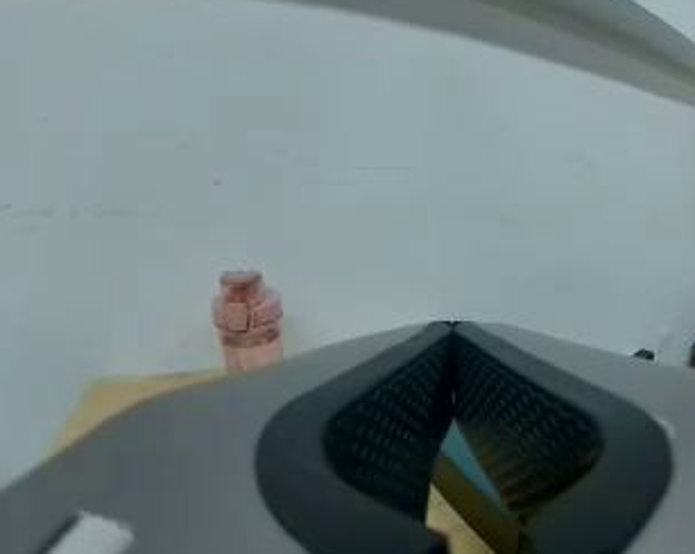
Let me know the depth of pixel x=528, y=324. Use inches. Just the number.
29.4
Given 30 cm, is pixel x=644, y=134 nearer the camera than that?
No
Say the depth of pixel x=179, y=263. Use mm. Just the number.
537
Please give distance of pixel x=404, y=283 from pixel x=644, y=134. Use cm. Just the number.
95.0
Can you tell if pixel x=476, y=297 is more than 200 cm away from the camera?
No
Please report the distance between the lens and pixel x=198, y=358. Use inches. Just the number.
22.8
